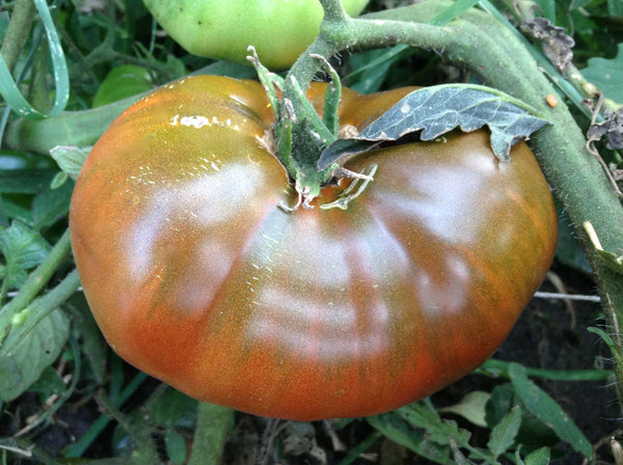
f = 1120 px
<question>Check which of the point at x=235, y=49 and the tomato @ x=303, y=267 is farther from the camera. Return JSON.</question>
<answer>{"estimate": "point at x=235, y=49"}</answer>
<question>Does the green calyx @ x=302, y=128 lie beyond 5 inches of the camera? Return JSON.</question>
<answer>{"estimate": true}</answer>
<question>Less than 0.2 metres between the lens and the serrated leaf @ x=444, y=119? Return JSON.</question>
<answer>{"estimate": false}</answer>
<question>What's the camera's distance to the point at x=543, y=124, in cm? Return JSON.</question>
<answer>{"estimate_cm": 28.6}</answer>
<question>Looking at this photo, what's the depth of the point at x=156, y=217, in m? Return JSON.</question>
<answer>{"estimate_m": 0.251}</answer>
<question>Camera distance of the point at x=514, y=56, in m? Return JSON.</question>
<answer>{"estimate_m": 0.301}</answer>
